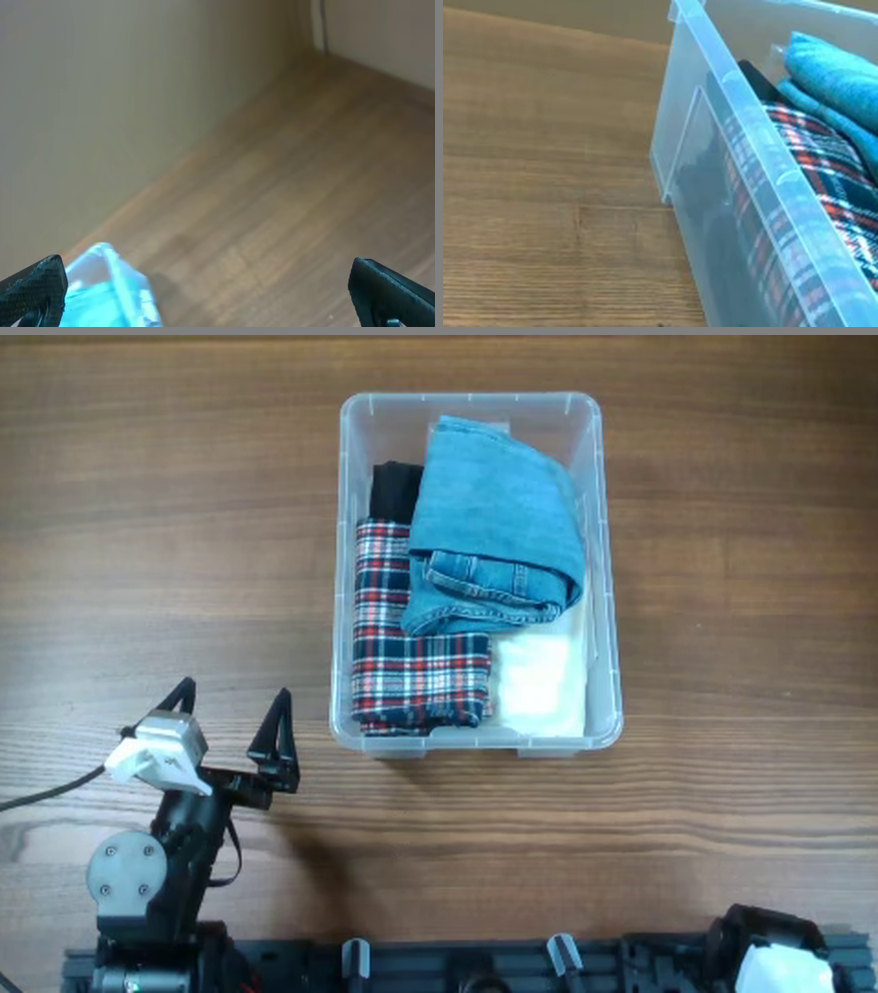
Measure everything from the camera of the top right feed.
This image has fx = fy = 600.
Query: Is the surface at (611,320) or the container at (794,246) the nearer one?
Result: The container at (794,246)
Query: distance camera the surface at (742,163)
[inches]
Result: Roughly 10.5 in
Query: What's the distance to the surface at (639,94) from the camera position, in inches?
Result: Roughly 20.8 in
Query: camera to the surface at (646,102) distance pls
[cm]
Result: Roughly 52.3 cm
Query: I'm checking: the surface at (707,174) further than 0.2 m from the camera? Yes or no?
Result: Yes
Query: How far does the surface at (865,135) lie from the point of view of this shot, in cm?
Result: Roughly 30.5 cm
